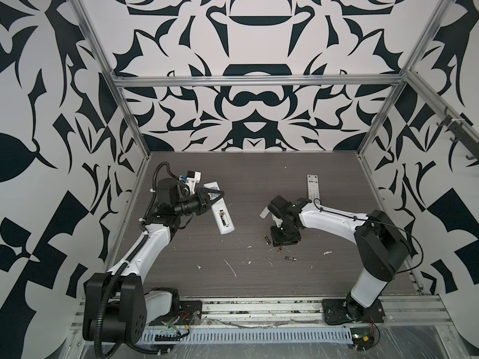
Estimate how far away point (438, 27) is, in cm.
78.7
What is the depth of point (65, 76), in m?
0.718
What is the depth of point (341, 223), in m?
0.537
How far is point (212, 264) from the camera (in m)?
0.857
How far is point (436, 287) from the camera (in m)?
0.794
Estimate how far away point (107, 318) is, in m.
0.412
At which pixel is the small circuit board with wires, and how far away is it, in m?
(363, 338), 0.709 m
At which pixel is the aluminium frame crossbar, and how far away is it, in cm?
(118, 80), 93.9 cm
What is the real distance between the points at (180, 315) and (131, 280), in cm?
41.6
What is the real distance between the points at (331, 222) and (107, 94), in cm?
100.8
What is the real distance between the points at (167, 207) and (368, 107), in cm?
99.0
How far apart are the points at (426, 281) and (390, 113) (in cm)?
70.7
